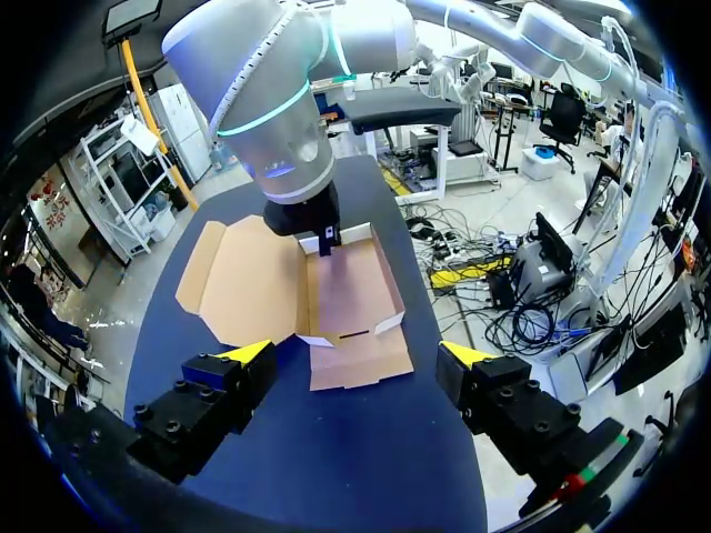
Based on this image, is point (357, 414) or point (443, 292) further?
point (443, 292)

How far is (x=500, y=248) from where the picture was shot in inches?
50.22

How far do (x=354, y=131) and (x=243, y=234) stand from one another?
109.2cm

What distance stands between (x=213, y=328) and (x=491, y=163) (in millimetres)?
2370

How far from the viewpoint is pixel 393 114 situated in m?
1.138

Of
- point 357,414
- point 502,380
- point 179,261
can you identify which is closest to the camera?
point 502,380

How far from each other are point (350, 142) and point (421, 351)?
7.057 ft

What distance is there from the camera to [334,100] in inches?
140.55

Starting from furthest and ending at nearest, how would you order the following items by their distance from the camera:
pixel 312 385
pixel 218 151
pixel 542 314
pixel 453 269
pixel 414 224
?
1. pixel 218 151
2. pixel 414 224
3. pixel 453 269
4. pixel 542 314
5. pixel 312 385

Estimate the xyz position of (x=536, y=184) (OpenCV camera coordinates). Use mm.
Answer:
(1764, -746, 1734)

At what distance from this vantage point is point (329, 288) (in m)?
0.391

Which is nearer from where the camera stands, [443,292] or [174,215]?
[443,292]

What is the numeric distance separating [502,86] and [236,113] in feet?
17.014

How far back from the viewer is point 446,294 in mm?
1137

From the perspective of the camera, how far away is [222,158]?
3052 millimetres

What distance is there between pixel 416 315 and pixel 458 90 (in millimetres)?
1893

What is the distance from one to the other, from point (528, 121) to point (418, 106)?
13.454 feet

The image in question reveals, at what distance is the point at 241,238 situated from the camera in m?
0.362

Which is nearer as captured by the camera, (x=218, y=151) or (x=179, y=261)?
(x=179, y=261)

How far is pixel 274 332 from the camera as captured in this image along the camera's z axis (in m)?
0.292

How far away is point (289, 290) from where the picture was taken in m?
0.348

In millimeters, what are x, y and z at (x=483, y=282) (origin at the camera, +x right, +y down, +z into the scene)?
(647, 114, 1075)

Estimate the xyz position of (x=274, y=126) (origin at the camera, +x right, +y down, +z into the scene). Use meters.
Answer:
(-0.067, -0.109, 0.160)
